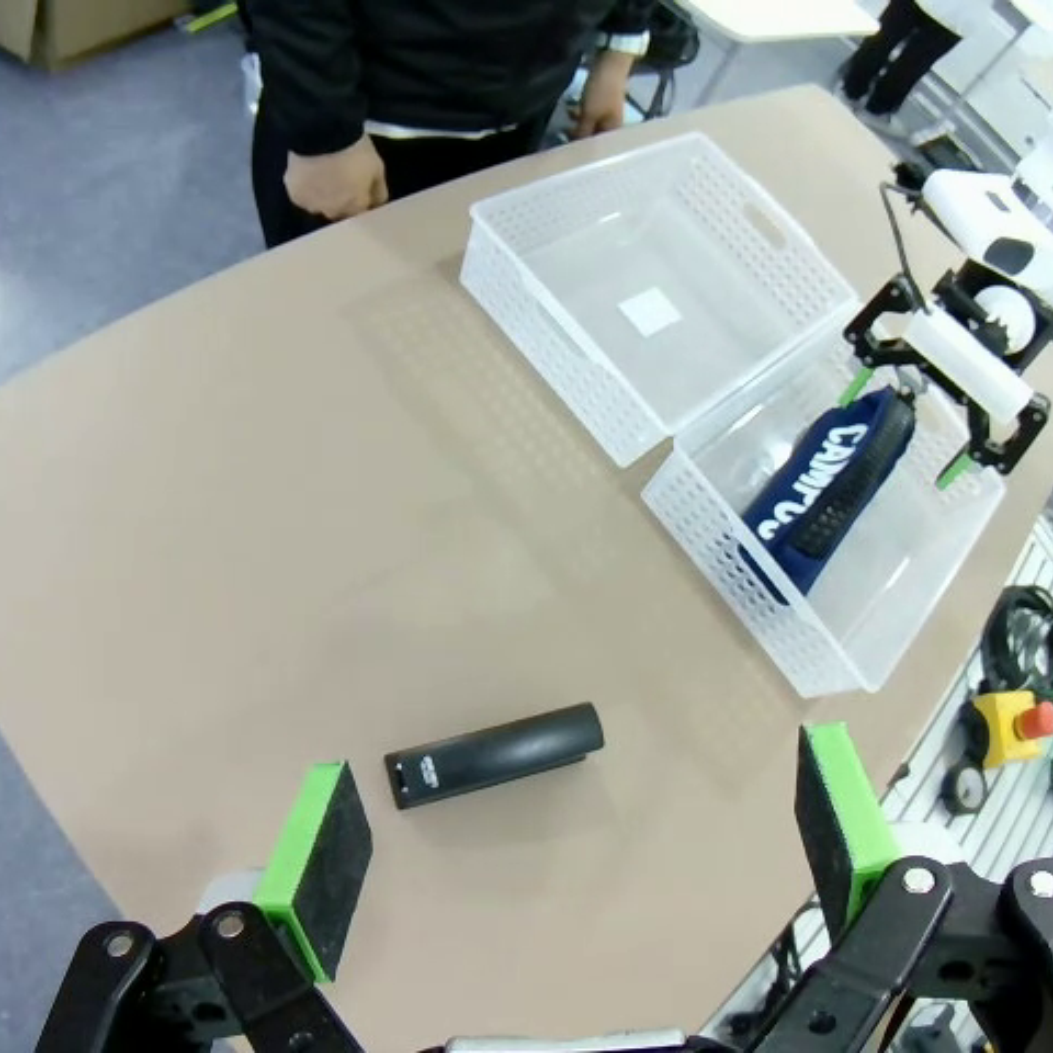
Suppose the stapler got nudged directly away from the pouch. Would it move to the right or left in the image?
left
To make space for a caption beside the pouch, away from the stapler, should the image be padded on the left or right edge?
right
Sweeping your gaze down the frame from its upper edge, which would you notice first, the pouch or the stapler?
the pouch
